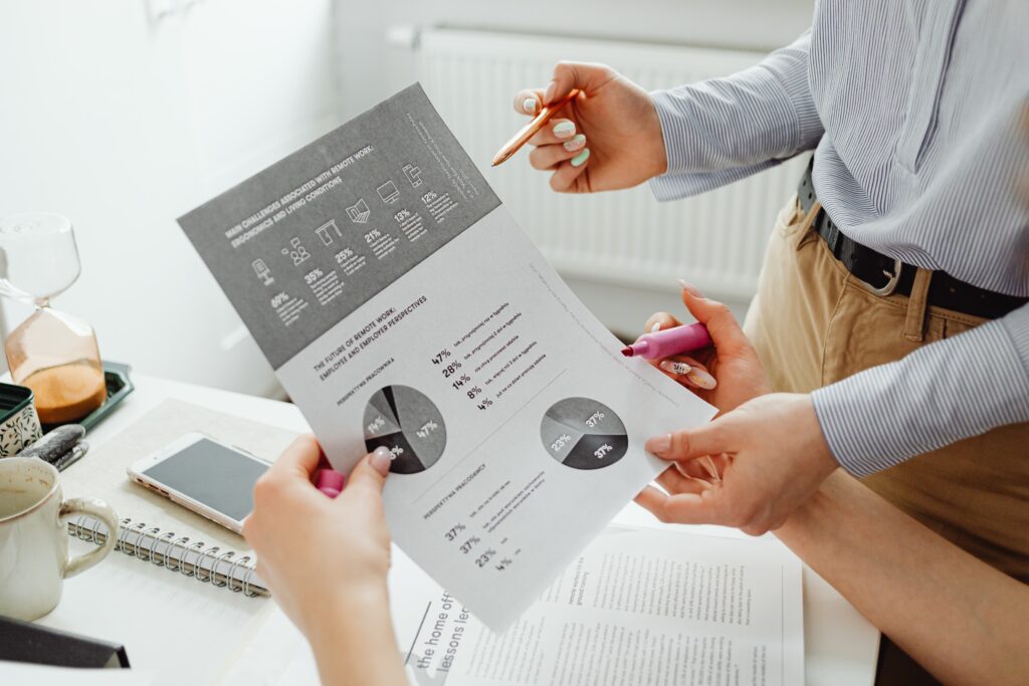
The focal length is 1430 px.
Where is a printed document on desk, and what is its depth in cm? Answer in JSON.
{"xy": [438, 353], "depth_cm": 84.8}
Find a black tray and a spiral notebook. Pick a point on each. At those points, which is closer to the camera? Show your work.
Black tray: at (114, 396), depth ≈ 110.2 cm
Spiral notebook: at (162, 515), depth ≈ 97.4 cm
Comparison: 97.4 < 110.2
Closer to the camera: spiral notebook
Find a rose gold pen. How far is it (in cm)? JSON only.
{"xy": [531, 129], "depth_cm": 100.2}
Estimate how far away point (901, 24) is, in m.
0.943
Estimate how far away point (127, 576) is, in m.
0.938
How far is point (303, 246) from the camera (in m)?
0.808
